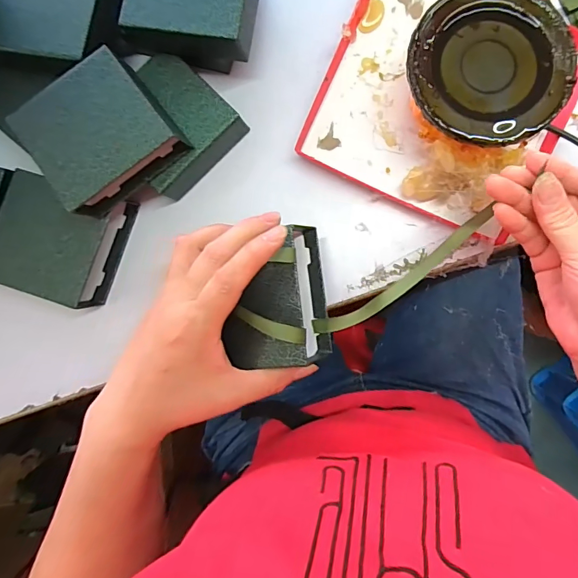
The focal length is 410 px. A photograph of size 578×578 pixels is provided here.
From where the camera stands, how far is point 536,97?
0.248 m

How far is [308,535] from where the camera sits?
0.234 metres

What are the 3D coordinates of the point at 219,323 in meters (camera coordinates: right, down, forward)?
(-0.041, 0.018, 0.271)

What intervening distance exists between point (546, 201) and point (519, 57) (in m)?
0.114

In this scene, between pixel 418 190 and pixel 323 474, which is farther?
pixel 418 190

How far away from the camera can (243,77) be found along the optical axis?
0.364m

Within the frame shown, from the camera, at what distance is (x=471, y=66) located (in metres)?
0.259

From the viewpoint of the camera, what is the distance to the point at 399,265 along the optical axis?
0.347m

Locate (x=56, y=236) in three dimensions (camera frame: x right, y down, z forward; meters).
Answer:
(-0.179, -0.046, 0.352)

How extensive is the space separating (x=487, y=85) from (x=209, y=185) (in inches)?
9.74

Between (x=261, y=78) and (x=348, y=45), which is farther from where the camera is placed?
(x=261, y=78)

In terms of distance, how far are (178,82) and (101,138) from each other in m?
0.079

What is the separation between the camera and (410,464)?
26.9 cm

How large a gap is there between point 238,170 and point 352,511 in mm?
272

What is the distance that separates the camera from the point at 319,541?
23.0 cm

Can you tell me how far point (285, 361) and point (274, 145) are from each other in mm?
194

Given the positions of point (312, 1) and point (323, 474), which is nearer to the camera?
point (323, 474)

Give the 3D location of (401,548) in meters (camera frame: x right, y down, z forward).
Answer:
(0.059, 0.127, 0.225)

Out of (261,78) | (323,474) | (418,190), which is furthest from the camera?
(261,78)

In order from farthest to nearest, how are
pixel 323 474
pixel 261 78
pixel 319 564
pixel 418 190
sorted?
pixel 261 78 → pixel 418 190 → pixel 323 474 → pixel 319 564

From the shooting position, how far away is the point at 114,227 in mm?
380

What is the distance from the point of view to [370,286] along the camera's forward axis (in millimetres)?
351

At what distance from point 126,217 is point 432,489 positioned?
31.7 centimetres
